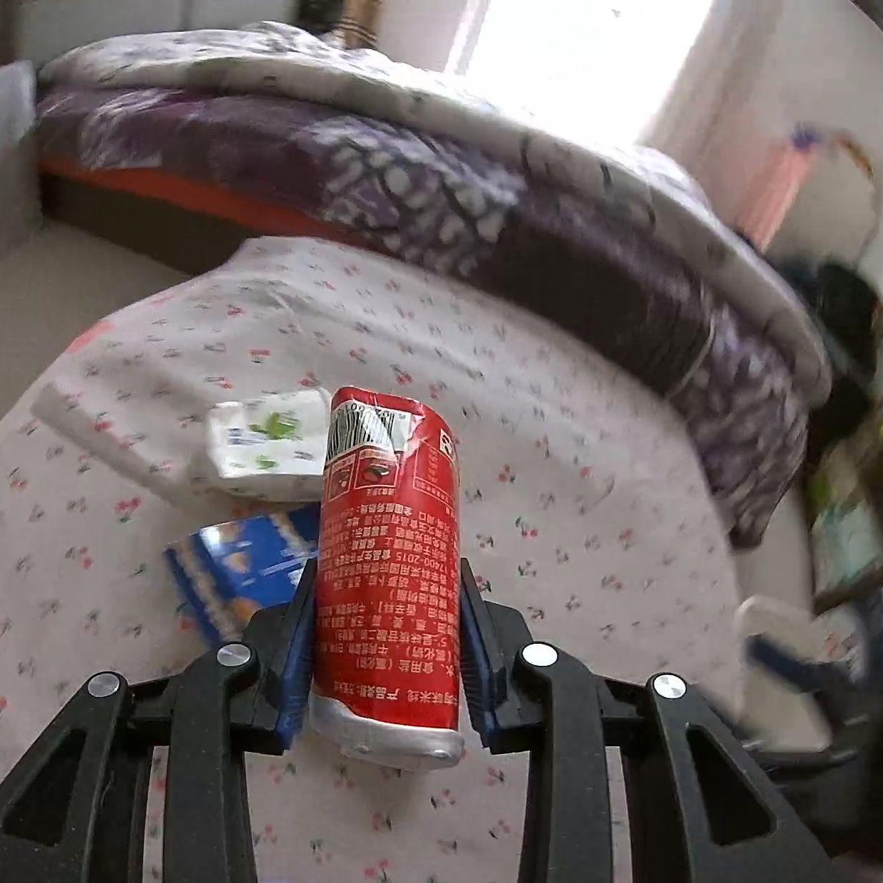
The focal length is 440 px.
Estimate, in the real 3D scene, the distance from the purple patterned quilt at (431, 201) to the crushed red paper cup at (387, 605). 0.49 metres
I'm about to grab the crushed red paper cup. How wide is it? 0.03 metres
I want the one farther from the camera, the white tissue wad or the long blue toothpaste box. the white tissue wad
